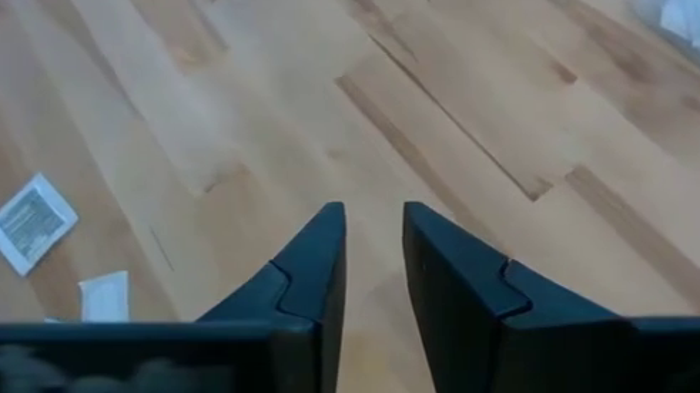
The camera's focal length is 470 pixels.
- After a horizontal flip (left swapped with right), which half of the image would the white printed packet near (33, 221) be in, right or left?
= right
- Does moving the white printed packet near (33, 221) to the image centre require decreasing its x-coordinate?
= no
